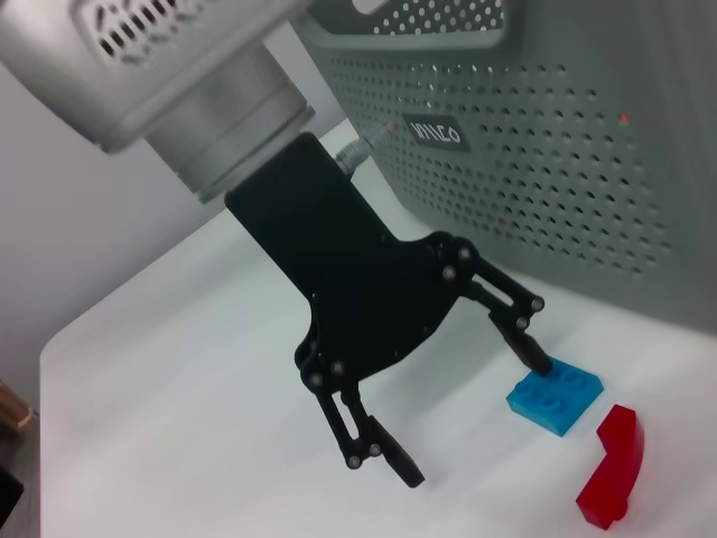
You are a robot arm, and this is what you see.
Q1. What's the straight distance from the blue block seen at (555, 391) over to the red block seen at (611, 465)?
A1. 4.9 cm

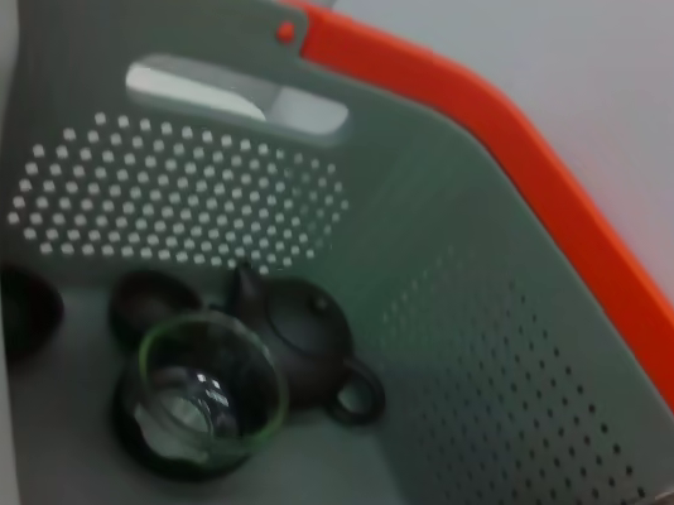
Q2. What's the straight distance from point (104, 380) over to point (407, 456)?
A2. 17.0 cm

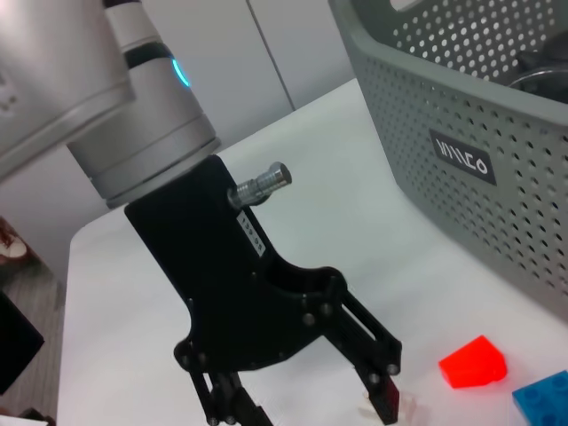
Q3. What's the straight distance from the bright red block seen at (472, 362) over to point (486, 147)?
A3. 11.9 cm

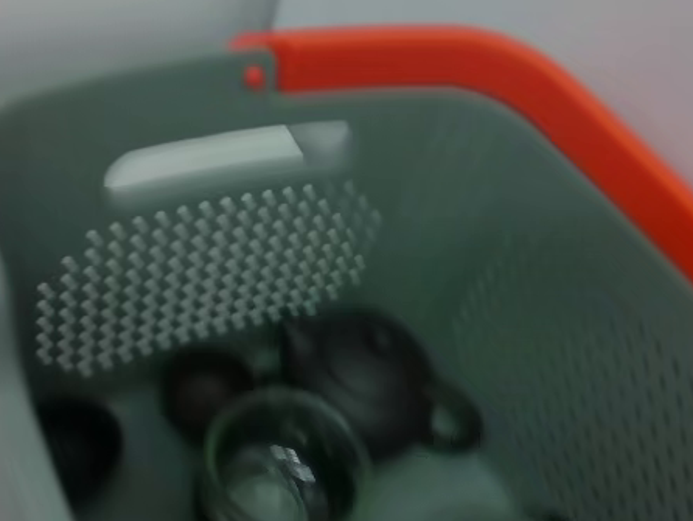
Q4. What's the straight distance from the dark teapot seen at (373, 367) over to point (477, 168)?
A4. 10.7 cm

